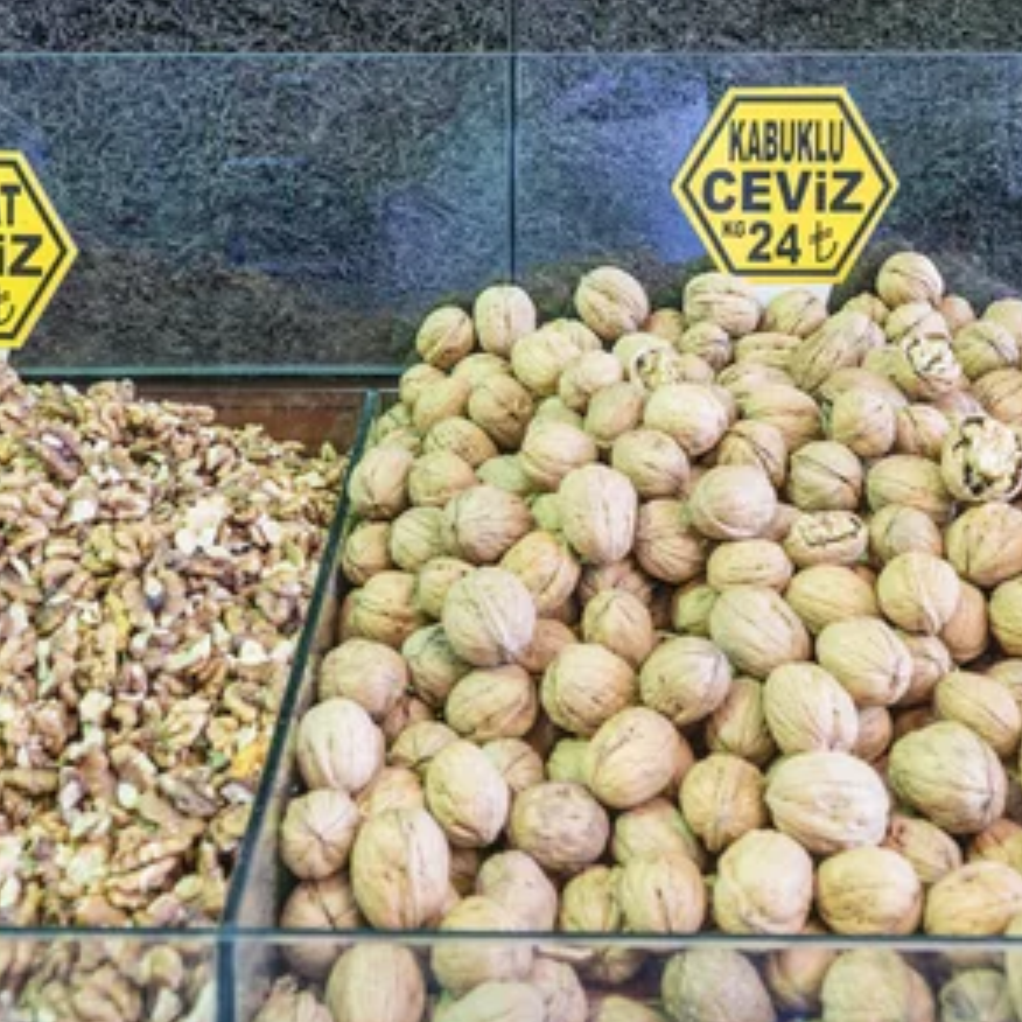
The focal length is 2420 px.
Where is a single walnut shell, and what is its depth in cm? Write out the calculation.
Pixel: (827, 799)
Edges: (768, 782), (887, 820)
Apparent size = sqrt((887 - 768)**2 + (820 - 782)**2) = 125 px
Actual size ~ 4.1 cm
Depth = focal length * actual size / apparent size = 2420 * 4.1 / 125 = 79.4 cm
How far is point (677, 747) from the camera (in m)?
0.83
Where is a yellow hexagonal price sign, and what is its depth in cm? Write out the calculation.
Pixel: (785, 183)
Edges: (673, 187), (897, 180)
Apparent size = sqrt((897 - 673)**2 + (187 - 180)**2) = 224 px
Actual size ~ 10.4 cm
Depth = focal length * actual size / apparent size = 2420 * 10.4 / 224 = 112.4 cm
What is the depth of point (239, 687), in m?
0.89
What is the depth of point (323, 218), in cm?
112.3
